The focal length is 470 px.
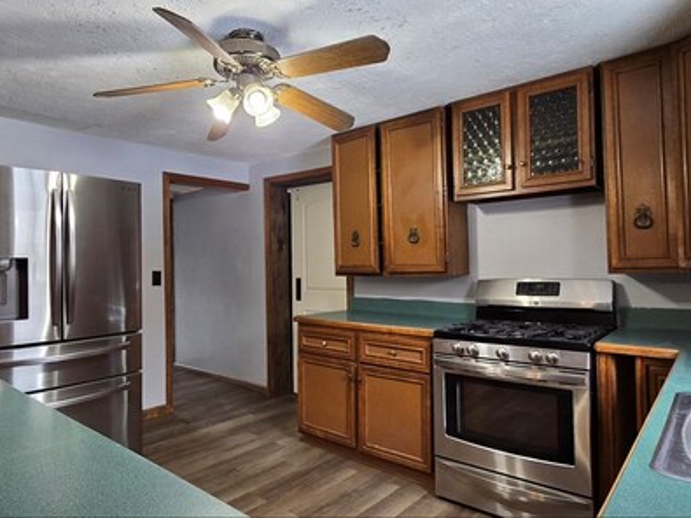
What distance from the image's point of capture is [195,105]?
2.61 meters

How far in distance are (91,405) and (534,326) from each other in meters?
2.31

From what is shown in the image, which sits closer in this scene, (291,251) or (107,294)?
(107,294)

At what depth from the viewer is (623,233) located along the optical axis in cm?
216

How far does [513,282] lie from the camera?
270 centimetres

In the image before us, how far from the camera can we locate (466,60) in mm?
2131

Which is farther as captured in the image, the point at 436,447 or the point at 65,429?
the point at 436,447

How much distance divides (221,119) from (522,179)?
152 centimetres

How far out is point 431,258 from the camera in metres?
2.76

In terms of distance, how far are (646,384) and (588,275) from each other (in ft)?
2.50

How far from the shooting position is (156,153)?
353 centimetres

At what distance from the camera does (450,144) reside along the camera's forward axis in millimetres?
2724

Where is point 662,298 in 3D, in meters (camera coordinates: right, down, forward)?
(1.50, 0.19, 2.35)

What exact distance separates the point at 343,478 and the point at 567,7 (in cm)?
238

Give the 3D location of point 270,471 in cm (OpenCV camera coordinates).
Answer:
(-43, 119, 262)

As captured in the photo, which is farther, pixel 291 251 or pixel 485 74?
pixel 291 251

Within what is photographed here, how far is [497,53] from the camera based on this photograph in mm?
2074

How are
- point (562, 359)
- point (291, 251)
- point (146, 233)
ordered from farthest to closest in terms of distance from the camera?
point (291, 251) > point (146, 233) > point (562, 359)

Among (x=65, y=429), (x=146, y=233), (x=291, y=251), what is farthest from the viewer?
(x=291, y=251)

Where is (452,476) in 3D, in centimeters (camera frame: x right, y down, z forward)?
(51, 105, 231)

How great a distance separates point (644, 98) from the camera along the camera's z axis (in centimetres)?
209

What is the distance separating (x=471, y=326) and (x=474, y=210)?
792 millimetres

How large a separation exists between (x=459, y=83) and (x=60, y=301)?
7.46 ft
